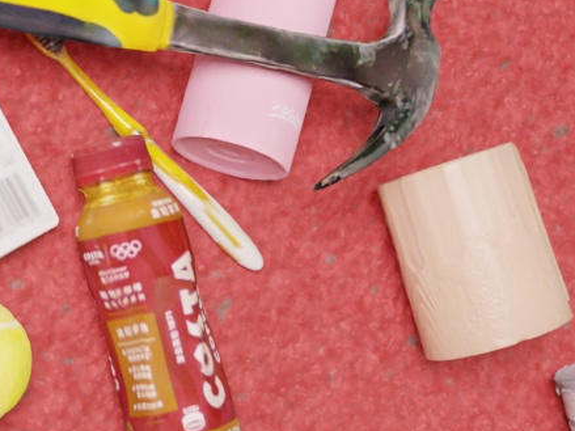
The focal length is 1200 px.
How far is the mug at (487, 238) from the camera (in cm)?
69.0
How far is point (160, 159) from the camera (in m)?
0.638
